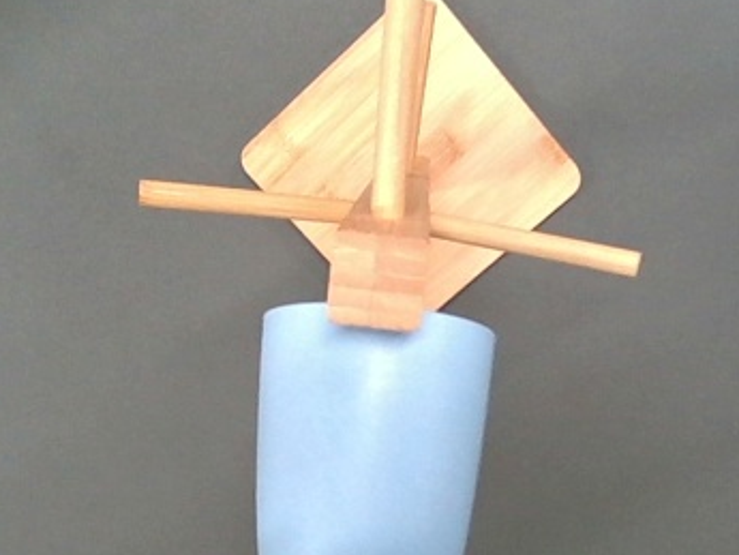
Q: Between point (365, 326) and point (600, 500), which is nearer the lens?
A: Point (365, 326) is closer.
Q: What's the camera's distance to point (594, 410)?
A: Roughly 57.1 centimeters.
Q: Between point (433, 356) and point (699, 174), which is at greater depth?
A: Point (699, 174) is the farther one.
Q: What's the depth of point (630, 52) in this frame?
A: Around 52.3 centimeters.
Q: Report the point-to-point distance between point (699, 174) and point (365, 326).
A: It comes to 39.0 centimeters.
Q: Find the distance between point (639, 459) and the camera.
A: The depth is 57.6 centimeters.
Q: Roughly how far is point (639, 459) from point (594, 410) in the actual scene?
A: I get 5.1 centimeters.
